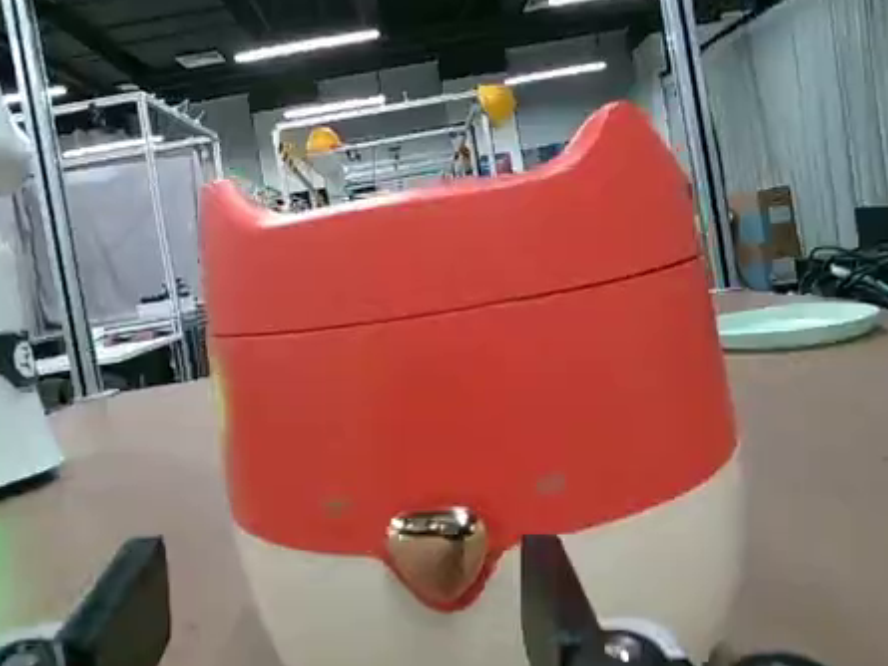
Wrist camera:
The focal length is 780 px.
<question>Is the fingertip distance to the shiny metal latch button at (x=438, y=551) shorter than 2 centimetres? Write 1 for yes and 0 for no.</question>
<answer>0</answer>
